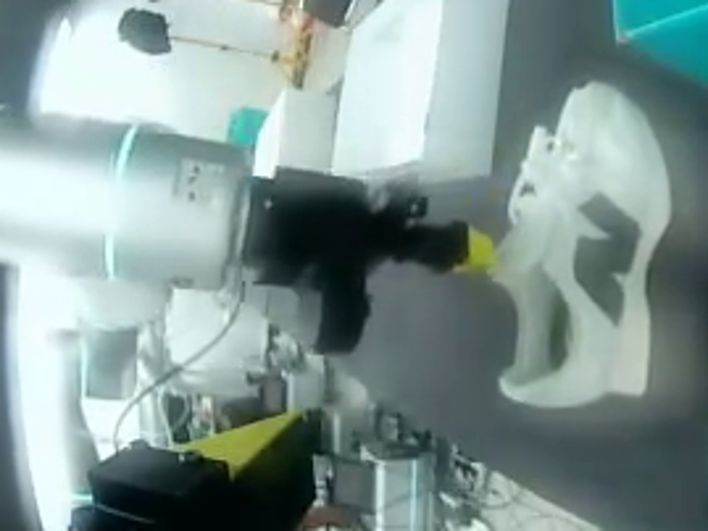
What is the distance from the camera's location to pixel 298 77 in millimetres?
4742

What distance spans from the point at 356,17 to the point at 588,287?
170.5cm

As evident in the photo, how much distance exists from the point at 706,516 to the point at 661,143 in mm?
326

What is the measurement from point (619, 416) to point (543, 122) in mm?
330

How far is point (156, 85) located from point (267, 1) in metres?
1.253

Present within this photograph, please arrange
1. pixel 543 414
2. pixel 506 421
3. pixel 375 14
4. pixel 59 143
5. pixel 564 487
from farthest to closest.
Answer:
pixel 375 14, pixel 506 421, pixel 543 414, pixel 564 487, pixel 59 143

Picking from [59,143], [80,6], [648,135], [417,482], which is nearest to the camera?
[59,143]

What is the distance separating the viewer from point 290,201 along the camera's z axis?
352 millimetres

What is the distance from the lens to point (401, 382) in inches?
35.41

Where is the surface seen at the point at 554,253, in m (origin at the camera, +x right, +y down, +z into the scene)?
(0.154, -0.008, 0.409)

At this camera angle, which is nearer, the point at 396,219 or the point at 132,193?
the point at 132,193

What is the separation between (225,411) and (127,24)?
10.463 ft

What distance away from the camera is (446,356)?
2.486 feet

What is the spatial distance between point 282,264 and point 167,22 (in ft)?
15.180

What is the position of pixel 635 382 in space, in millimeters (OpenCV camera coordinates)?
(232, 104, 420)

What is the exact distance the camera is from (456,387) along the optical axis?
729 mm

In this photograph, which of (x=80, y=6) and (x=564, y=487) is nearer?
(x=564, y=487)

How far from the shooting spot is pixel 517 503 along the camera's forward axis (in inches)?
70.21

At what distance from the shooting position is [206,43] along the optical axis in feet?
14.817

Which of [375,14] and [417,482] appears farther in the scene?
[417,482]

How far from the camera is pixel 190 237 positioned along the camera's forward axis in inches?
12.64

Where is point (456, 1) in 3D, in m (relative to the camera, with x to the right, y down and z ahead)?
(0.115, -0.331, 0.633)

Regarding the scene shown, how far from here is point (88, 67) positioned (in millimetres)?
4263
